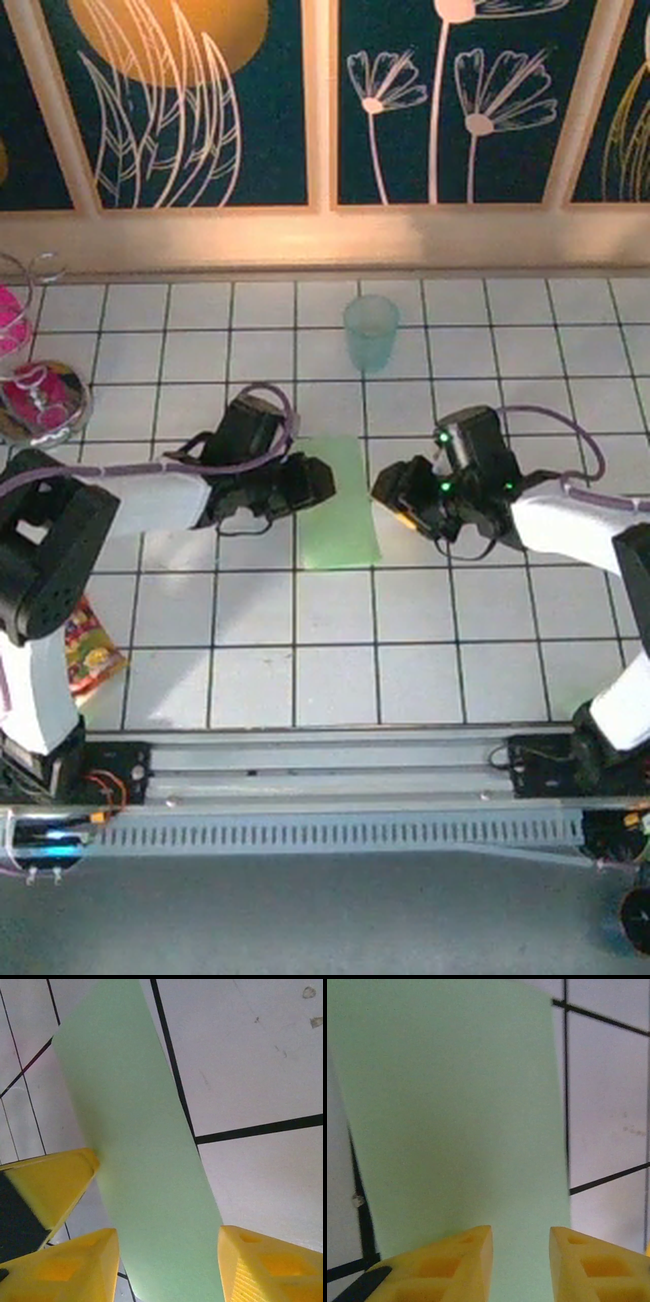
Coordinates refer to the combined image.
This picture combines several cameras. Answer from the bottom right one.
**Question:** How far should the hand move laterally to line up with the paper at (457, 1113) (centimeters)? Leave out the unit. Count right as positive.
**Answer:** -2.4

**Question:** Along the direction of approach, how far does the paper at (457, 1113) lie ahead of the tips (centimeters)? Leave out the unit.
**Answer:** 2.8

